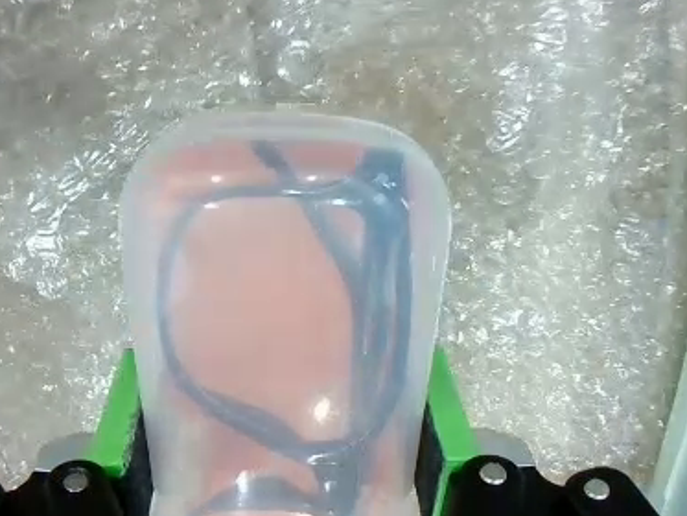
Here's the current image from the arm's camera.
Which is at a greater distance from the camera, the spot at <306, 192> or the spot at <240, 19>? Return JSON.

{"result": "spot at <240, 19>"}

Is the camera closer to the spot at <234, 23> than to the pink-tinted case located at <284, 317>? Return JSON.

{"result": false}

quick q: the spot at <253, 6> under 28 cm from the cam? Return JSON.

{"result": true}

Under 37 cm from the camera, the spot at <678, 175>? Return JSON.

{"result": true}

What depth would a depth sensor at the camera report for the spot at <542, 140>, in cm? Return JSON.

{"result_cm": 15.2}

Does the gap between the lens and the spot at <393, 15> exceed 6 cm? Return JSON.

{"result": true}

